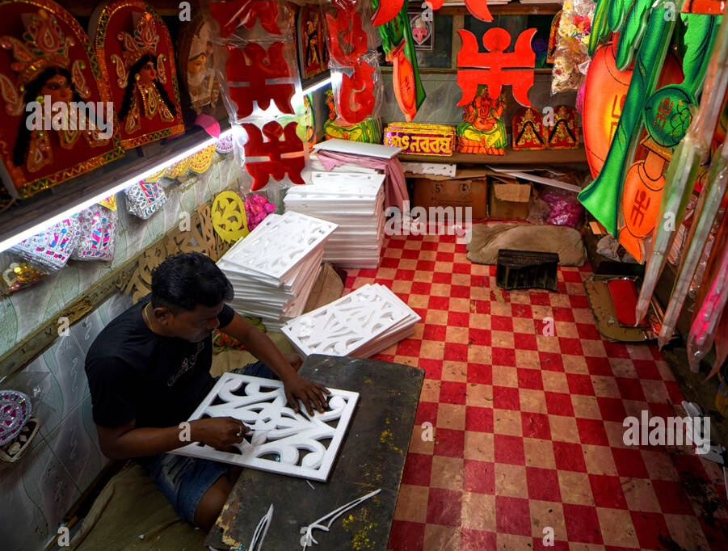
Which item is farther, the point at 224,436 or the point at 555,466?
the point at 555,466

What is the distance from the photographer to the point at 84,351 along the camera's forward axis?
2839mm

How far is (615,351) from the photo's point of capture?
355 centimetres

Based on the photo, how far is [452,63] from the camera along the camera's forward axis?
526cm

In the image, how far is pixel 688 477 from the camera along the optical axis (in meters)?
2.53

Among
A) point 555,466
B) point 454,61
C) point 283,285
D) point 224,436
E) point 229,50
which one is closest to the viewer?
point 229,50

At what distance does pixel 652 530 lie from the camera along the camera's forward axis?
91.2 inches

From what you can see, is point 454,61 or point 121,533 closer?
point 121,533

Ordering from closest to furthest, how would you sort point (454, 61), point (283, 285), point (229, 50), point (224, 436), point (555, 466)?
point (229, 50) < point (224, 436) < point (555, 466) < point (283, 285) < point (454, 61)

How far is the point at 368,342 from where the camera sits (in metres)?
3.62

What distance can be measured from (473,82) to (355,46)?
1.19 metres

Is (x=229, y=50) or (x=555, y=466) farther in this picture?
(x=555, y=466)

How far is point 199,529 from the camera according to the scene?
8.25 feet

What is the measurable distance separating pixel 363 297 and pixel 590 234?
2957 mm

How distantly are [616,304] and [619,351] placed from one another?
1.90 feet

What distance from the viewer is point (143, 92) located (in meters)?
2.08

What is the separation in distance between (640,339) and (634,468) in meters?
1.37

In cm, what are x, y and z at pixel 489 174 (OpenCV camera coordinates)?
(170, -135, 534)

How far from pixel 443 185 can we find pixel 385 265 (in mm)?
1434

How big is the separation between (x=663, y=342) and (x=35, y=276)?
2926mm

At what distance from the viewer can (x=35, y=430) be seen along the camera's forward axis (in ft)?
8.37

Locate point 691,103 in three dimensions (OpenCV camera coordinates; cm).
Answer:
(146, -77, 163)

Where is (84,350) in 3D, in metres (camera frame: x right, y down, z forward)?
(-1.64, 0.44, 2.84)
